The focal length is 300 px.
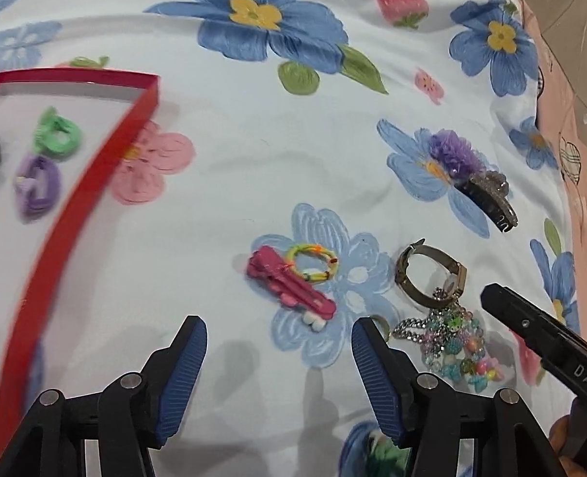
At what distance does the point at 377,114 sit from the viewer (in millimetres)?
324

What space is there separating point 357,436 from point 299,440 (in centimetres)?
3.4

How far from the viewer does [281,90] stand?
10.59 inches

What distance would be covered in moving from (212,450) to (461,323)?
8.10 inches

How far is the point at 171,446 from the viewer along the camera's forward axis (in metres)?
0.108

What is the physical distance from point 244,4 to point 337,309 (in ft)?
1.340

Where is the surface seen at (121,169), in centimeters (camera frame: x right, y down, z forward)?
(-11.6, -4.8, 17.5)

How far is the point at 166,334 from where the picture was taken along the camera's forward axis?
0.455 ft

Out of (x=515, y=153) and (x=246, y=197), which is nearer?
(x=246, y=197)

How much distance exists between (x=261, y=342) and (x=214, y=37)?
31.7 cm

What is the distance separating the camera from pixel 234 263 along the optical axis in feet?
0.569

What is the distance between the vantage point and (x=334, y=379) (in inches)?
6.25

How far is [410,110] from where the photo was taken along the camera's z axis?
1.242ft

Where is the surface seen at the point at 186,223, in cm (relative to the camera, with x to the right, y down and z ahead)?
(-6.5, -0.9, 17.4)

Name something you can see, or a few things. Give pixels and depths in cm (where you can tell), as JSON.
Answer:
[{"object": "green tie", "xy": [57, 134]}, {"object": "flowered bedsheet", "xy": [293, 132], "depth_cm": 24.4}, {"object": "purple tie", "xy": [38, 182]}]

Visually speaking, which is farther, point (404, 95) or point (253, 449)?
point (404, 95)

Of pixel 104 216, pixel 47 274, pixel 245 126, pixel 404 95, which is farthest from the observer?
pixel 404 95

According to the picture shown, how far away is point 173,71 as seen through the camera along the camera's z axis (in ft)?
0.764
